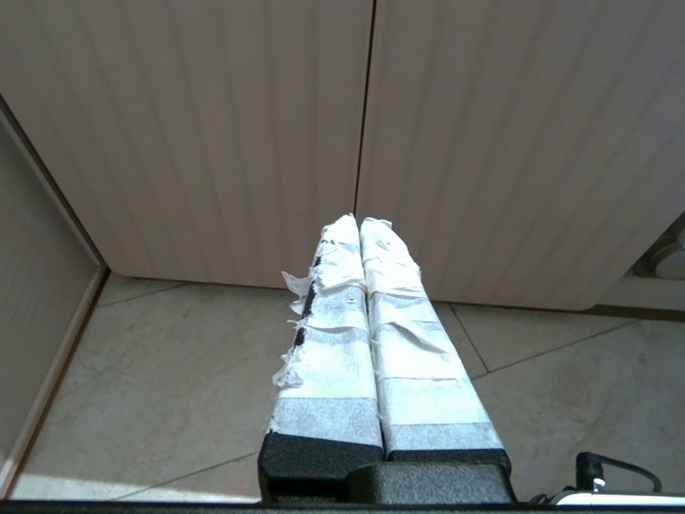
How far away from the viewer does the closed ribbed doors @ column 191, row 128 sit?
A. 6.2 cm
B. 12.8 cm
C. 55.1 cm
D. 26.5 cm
C
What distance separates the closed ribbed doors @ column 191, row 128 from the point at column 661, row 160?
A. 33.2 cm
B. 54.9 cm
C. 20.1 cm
B
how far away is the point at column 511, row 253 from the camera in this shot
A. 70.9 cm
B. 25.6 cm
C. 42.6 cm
A
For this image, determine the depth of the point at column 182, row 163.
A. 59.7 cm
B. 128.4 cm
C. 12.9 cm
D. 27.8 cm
A
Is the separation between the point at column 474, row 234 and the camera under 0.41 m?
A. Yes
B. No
B
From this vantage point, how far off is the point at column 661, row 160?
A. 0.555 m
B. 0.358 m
A
